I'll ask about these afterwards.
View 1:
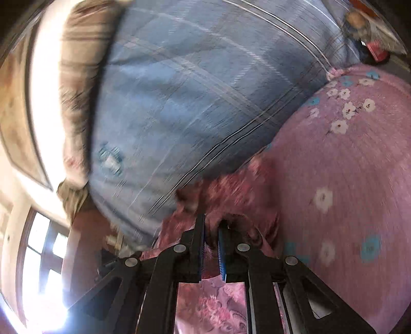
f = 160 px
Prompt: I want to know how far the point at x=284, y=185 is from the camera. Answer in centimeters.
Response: about 17.9 cm

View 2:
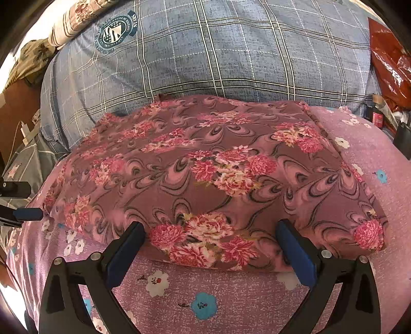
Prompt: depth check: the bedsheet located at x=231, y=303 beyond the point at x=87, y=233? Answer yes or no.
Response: no

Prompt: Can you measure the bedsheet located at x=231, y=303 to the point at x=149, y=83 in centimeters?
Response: about 37.1 cm

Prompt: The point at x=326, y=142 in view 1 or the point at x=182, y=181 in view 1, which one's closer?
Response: the point at x=326, y=142 in view 1

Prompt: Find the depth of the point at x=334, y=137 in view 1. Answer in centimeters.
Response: about 12.9 cm

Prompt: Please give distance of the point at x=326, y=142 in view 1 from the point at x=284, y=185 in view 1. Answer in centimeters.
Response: about 7.4 cm

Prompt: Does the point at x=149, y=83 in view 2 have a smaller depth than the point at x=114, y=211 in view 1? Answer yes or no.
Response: yes

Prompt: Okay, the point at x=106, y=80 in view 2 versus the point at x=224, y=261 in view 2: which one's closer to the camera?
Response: the point at x=224, y=261 in view 2

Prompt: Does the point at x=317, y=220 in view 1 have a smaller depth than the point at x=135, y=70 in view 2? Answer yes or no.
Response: yes

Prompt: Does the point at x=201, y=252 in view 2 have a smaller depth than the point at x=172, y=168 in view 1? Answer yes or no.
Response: yes

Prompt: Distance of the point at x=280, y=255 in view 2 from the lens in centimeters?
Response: about 8.3 cm

